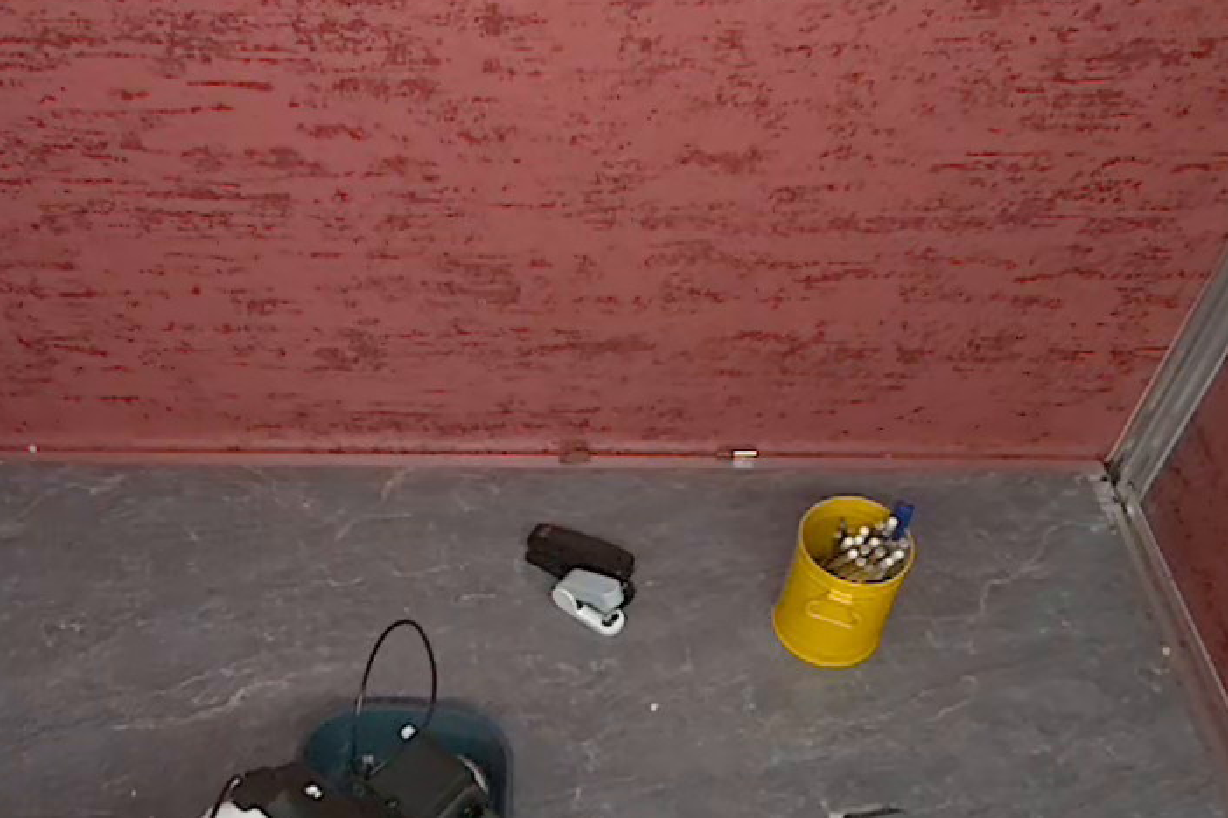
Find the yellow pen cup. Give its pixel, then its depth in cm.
(852, 556), 94.2 cm
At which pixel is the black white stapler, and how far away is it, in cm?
(592, 586), 110.2 cm
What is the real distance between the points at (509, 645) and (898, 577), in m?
0.325
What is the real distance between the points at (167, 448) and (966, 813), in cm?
81.0
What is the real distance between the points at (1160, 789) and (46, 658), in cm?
92.6
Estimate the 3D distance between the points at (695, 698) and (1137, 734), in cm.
36.4
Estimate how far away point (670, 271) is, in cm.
109.6
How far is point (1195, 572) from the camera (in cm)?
118.9
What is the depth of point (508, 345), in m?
1.164
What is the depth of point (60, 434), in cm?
125.5
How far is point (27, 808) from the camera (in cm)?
99.7
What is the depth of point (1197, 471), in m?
1.177
